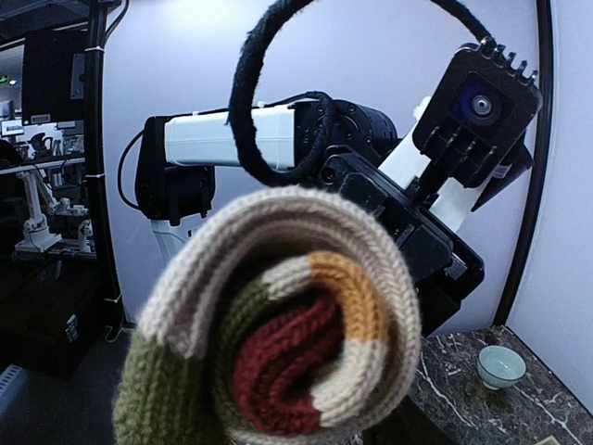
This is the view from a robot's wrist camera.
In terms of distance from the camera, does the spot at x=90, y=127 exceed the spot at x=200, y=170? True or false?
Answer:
true
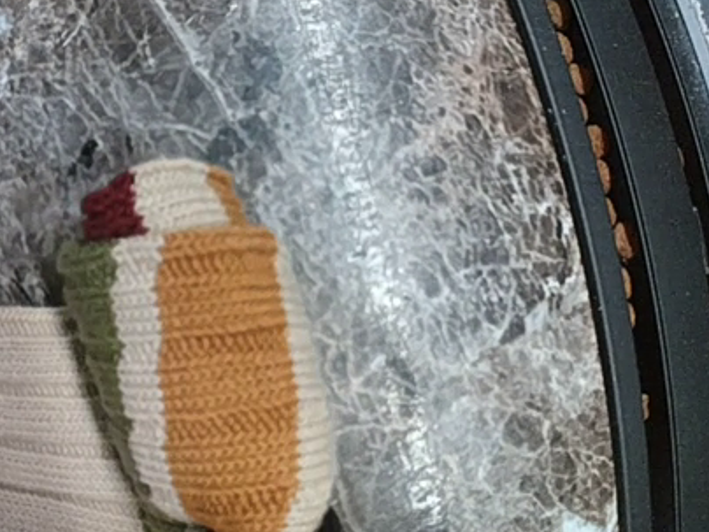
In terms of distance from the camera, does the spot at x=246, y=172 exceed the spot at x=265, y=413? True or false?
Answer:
true
